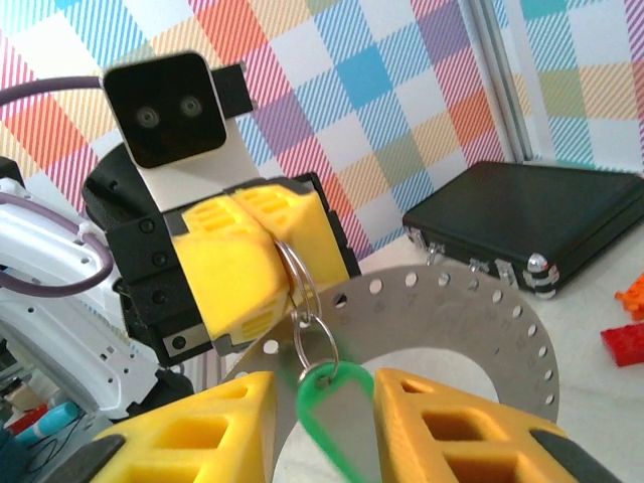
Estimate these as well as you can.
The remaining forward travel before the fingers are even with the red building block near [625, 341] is 23.0 cm.
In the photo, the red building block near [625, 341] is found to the right of the gripper.
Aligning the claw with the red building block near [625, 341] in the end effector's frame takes 29.4 cm to the right and 17.9 cm down.
